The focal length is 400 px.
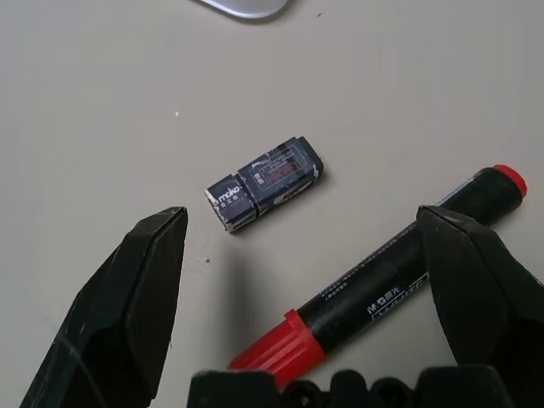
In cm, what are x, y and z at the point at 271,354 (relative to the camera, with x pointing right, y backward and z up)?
(0.0, -13.0, -4.8)

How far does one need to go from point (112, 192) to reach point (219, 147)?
4.5 centimetres

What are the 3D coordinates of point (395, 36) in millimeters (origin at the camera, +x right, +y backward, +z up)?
(52, -169, 71)

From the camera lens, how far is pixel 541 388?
73 millimetres

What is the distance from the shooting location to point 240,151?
0.16m

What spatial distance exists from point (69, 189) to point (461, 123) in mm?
156

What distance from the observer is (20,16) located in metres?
0.18

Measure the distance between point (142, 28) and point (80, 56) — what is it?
30 mm

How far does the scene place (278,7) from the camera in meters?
0.18

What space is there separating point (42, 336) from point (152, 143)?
0.08m

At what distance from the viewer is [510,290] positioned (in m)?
0.08

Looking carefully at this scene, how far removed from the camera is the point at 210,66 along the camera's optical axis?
6.73 inches

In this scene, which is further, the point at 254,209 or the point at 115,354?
the point at 254,209

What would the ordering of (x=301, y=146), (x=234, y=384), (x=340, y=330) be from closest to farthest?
(x=234, y=384) → (x=340, y=330) → (x=301, y=146)

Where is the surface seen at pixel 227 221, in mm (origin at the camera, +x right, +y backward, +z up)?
(-16, -143, -6)

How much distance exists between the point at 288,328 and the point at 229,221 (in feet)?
0.14

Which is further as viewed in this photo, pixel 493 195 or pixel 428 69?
pixel 428 69

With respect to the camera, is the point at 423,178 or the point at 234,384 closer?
the point at 234,384

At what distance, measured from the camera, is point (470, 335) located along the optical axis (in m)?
0.09

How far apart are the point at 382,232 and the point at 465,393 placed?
9.1cm

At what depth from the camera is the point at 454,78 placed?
0.16 meters

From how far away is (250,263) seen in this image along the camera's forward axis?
146 mm

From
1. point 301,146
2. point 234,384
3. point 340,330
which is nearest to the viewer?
point 234,384
